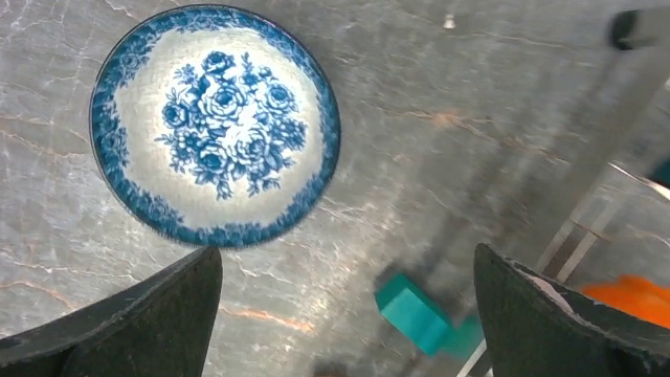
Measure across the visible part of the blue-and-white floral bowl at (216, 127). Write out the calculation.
Real span: about 11.8 cm
Edges: (90, 126), (339, 126)
Apparent span = 339 - 90 = 249 px
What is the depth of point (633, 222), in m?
0.315
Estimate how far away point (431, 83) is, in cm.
27.7
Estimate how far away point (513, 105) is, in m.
0.285
